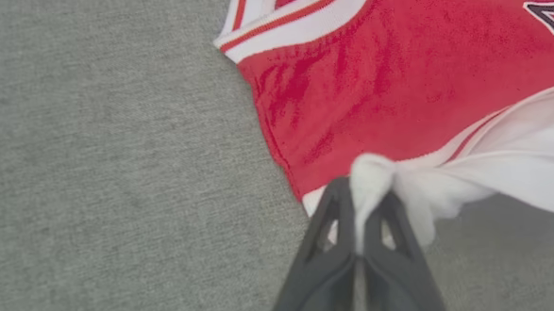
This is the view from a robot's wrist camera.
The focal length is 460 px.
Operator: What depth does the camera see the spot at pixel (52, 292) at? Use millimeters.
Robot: roughly 178 mm
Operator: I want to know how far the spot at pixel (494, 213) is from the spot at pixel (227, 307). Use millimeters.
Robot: roughly 113 mm
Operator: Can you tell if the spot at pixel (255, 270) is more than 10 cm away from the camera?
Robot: yes
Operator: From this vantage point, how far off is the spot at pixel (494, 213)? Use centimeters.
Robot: roughly 18.4 cm
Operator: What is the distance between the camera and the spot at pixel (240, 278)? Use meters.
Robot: roughly 0.178 m
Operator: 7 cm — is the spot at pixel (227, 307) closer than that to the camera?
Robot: no
